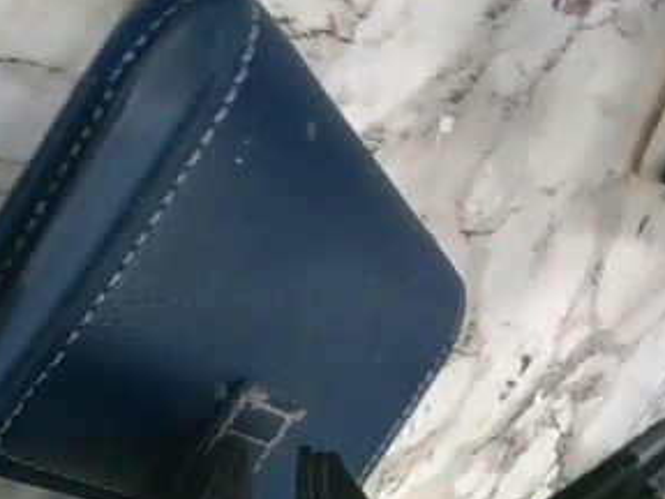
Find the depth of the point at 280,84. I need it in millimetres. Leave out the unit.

121

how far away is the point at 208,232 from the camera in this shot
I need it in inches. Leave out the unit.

4.8

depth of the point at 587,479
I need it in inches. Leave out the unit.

18.8

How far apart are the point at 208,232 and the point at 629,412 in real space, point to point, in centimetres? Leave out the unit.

40.0

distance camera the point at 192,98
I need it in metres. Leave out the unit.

0.117

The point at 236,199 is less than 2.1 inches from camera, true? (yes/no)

no

